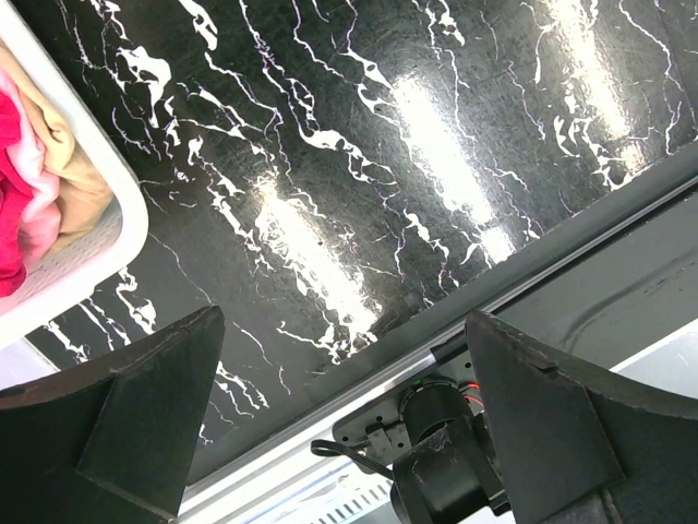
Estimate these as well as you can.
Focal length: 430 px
- Pick the farther one: point (55, 82) or point (380, 261). Reply in plain English.
- Comparing point (55, 82) with point (380, 261), the object at greater depth is point (380, 261).
- How far away from the viewer does point (410, 330) sit? Roughly is fine. Reply in plain English.
- The estimated depth of point (410, 330) from the camera is 16 inches.
- camera to point (76, 180) distance pls
Roughly is fine. Reply in plain English.
- The camera's distance to point (76, 180) comes out to 10 inches.
- Please tell me the depth of point (365, 56) as seen from the camera. Roughly is fine. Reply in plain English.
- The range from the camera to point (365, 56) is 13 inches.
- Could you estimate how far point (474, 483) is from the camera? Roughly is fine. Reply in plain English.
- From the viewpoint of this photo, point (474, 483) is 11 inches away.
- Estimate depth: point (374, 345). Roughly is fine. Reply in plain English.
- Point (374, 345) is at a depth of 16 inches.
